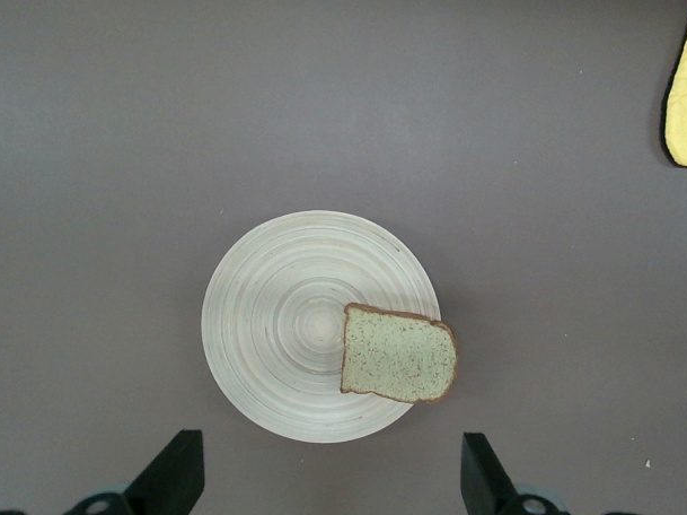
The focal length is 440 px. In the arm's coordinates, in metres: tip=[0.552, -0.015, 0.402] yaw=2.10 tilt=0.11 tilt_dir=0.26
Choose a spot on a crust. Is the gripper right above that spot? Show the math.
Crust: pixel (352, 305)
Spot straight below the gripper: (363, 265)
Error right in the picture ≈ -0.014 m
Error up in the picture ≈ -0.050 m
Picture right, in the arm's axes = (cos(yaw), sin(yaw)) = (cos(2.10), sin(2.10)) = (-0.505, 0.863)
Picture up, in the arm's axes = (-sin(yaw), cos(yaw)) = (-0.863, -0.505)
Move = error right × picture right + error up × picture up = -0.014 × (-0.505, 0.863) + (-0.050) × (-0.863, -0.505) = (0.050, 0.013) m
New position = tip + move = (0.552, -0.015) + (0.050, 0.013) = (0.602, -0.002) m
Distance to move = √(0.050² + 0.013²) = 0.052 m
Lined up (within 0.02 m)? 0.052 ≥ 0.02, so no
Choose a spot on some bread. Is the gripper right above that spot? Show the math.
Bread: pixel (399, 355)
Spot straight below the gripper: (363, 265)
Error right in the picture ≈ 0.044 m
Error up in the picture ≈ -0.106 m
Picture right, in the arm's axes = (cos(yaw), sin(yaw)) = (cos(2.10), sin(2.10)) = (-0.505, 0.863)
Picture up, in the arm's axes = (-sin(yaw), cos(yaw)) = (-0.863, -0.505)
Move = error right × picture right + error up × picture up = 0.044 × (-0.505, 0.863) + (-0.106) × (-0.863, -0.505) = (0.069, 0.092) m
New position = tip + move = (0.552, -0.015) + (0.069, 0.092) = (0.621, 0.077) m
Distance to move = √(0.069² + 0.092²) = 0.115 m
Lined up (within 0.02 m)? 0.115 ≥ 0.02, so no
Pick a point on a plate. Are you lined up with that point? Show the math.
Plate: pixel (282, 287)
Spot straight below the gripper: (363, 265)
Error right in the picture ≈ -0.103 m
Error up in the picture ≈ -0.028 m
Picture right, in the arm's axes = (cos(yaw), sin(yaw)) = (cos(2.10), sin(2.10)) = (-0.505, 0.863)
Picture up, in the arm's axes = (-sin(yaw), cos(yaw)) = (-0.863, -0.505)
Move = error right × picture right + error up × picture up = -0.103 × (-0.505, 0.863) + (-0.028) × (-0.863, -0.505) = (0.076, -0.075) m
New position = tip + move = (0.552, -0.015) + (0.076, -0.075) = (0.628, -0.090) m
Distance to move = √(0.076² + (-0.075)²) = 0.107 m
Lined up (within 0.02 m)? 0.107 ≥ 0.02, so no
